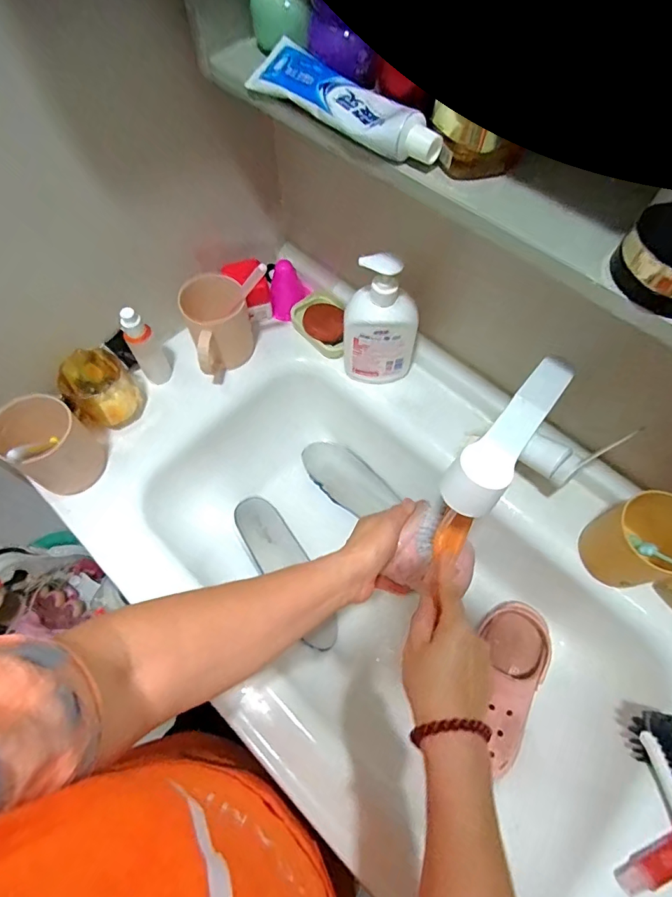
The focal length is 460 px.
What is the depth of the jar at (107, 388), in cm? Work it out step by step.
Edge pixels: (72, 352), (128, 425)
Actual size ≈ 12.4 cm
Apparent size = √((128 − 72)² + (425 − 352)²) = 92 px
Distance = focal length × actual size / apparent size = 460 × 12.4 / 92 = 62.0 cm
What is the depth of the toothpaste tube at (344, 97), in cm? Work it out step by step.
Edge pixels: (263, 61), (441, 150)
Actual size ≈ 16.2 cm
Apparent size = √((441 − 263)² + (150 − 61)²) = 199 px
Distance = focal length × actual size / apparent size = 460 × 16.2 / 199 = 37.4 cm
